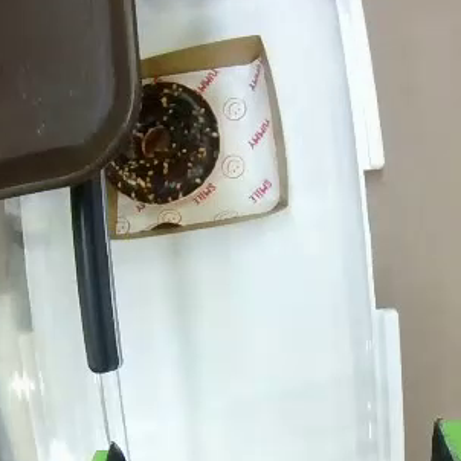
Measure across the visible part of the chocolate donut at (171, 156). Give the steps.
Physical size ≈ 8.8 cm
Opposite edges: (146, 201), (194, 92)
Size in pixels = sqrt((194 - 146)^2 + (201 - 92)^2) = 119 px
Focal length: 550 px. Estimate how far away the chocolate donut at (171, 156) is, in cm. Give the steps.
Depth = focal length * physical size / size in pixels = 550 * 8.8 / 119 = 40.7 cm
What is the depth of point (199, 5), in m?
0.397
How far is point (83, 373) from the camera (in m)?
0.451
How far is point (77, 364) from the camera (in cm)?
45.2
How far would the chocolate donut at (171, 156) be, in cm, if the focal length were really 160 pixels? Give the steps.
Depth = focal length * physical size / size in pixels = 160 * 8.8 / 119 = 11.8 cm
